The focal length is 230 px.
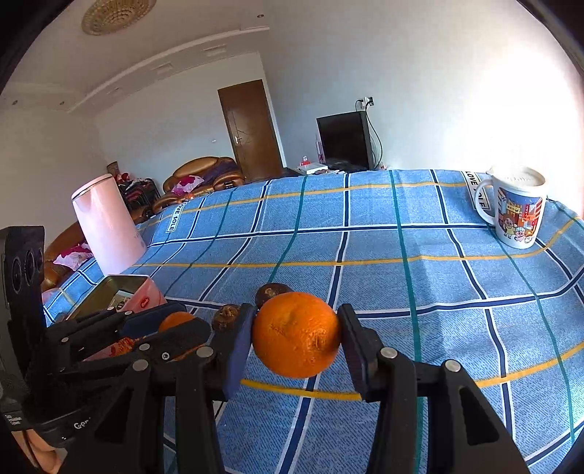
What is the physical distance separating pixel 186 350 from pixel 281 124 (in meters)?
4.30

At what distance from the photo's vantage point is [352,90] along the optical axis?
56.79 inches

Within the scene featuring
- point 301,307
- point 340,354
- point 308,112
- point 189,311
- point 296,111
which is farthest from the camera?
point 296,111

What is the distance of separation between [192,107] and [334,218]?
440.8cm

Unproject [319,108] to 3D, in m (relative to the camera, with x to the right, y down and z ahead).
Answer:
(0.275, -1.564, 2.081)

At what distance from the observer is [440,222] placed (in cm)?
27.9

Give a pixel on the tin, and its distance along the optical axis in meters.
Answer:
(118,288), 0.300 meters

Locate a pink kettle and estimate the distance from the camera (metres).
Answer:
[105,226], 0.351 metres

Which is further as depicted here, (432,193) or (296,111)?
(296,111)

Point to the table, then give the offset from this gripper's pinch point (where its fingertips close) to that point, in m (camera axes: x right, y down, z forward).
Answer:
(437,291), offset (0.136, 0.003, 0.052)

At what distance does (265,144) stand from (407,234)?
4.43 meters

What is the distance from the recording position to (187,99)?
3.13 meters

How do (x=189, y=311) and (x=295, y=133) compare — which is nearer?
(x=189, y=311)

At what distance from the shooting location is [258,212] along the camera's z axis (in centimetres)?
39.4

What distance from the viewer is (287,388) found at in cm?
14.6

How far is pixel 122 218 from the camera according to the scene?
1.282 ft

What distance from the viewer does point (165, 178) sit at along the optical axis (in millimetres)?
3651

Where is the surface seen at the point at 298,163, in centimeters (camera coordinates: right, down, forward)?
(6.7, -147.3, 358.7)

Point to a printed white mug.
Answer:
(516, 212)

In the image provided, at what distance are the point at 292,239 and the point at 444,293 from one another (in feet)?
0.73

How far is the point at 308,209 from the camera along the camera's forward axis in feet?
1.20
